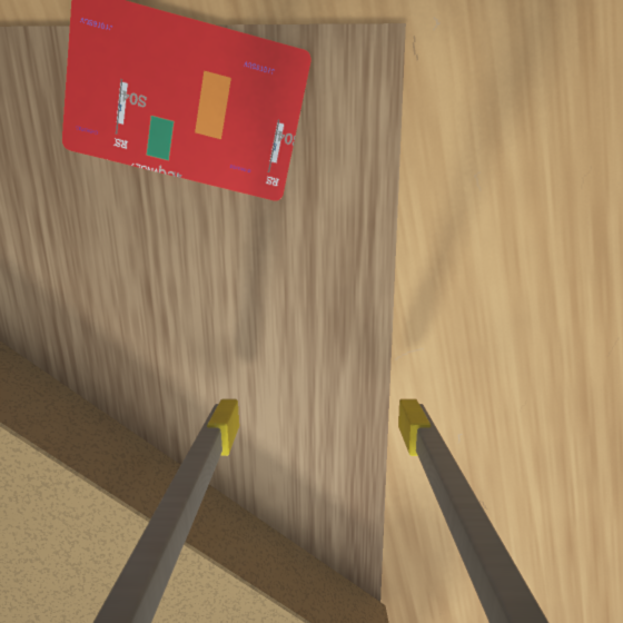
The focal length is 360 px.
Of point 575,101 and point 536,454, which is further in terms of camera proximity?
point 536,454

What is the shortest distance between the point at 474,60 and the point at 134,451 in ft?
0.690

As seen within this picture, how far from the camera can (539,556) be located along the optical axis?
192 mm

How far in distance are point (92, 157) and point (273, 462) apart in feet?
0.496

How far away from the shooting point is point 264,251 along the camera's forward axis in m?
0.150

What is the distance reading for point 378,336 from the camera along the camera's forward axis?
159mm

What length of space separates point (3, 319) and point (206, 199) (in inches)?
4.04

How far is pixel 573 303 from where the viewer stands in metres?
0.159

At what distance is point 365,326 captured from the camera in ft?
0.518

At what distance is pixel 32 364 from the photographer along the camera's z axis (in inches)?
6.26

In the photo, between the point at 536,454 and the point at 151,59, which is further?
the point at 536,454

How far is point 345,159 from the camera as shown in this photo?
14.2 centimetres

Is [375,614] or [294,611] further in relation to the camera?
[375,614]

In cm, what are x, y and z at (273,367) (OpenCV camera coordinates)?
(-1.7, 2.5, 16.2)

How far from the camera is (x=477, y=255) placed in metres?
0.154

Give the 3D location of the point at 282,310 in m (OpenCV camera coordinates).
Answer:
(-0.013, 0.000, 0.156)

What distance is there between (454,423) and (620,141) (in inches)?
5.32
